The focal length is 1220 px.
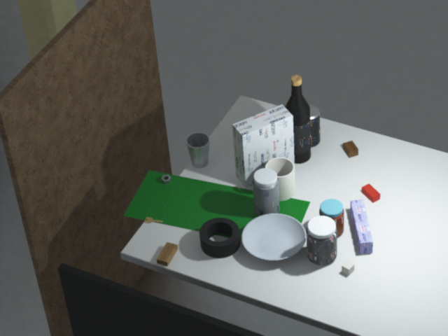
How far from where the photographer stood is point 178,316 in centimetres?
307.2

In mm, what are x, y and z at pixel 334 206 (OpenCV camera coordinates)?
(310, 109, 3423)

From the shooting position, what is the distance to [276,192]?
11.438 ft

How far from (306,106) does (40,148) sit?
2.568 ft

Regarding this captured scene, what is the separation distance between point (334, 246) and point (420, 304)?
281 mm

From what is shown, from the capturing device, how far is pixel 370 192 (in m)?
3.56

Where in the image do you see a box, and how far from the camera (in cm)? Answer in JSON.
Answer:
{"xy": [262, 141], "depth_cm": 355.5}

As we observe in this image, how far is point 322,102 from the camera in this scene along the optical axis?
5.06 meters

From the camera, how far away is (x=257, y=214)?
3.54 metres

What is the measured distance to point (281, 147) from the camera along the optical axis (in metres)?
3.61

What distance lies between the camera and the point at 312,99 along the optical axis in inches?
199.92

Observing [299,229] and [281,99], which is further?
[281,99]

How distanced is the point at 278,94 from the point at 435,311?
2.01 meters

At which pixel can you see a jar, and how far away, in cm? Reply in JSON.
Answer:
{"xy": [321, 240], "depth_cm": 332.3}

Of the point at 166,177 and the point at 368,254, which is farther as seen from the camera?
the point at 166,177

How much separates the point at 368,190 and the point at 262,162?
0.32 metres

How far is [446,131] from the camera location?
4.88 metres

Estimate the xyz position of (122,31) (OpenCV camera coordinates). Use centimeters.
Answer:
(-31.3, -42.3, 378.8)
